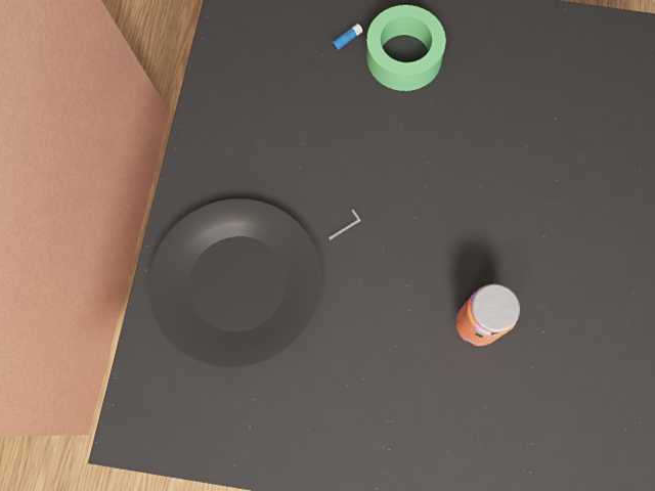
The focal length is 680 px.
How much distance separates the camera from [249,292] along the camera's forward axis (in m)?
0.954

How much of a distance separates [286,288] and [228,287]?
0.261 ft

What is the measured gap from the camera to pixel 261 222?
97.0 centimetres

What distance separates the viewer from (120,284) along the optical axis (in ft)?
5.355

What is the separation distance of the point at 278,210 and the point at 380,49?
27.8 centimetres

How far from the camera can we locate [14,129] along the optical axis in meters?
1.105

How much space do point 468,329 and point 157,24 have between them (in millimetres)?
1371

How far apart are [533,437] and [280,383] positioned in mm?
342

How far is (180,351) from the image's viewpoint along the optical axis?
3.016 ft

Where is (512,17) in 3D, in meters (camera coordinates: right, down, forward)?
(0.287, -0.354, 1.050)

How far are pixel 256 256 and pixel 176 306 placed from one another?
5.03 inches

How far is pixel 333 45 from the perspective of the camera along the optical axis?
3.431 feet

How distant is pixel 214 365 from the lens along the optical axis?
2.992 feet

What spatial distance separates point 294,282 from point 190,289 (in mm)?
144

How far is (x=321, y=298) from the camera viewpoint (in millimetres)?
951

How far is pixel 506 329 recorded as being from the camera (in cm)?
80.5

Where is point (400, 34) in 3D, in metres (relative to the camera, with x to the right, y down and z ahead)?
(0.113, -0.325, 1.049)

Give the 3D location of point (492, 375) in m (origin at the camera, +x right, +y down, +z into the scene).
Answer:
(0.223, 0.176, 0.911)
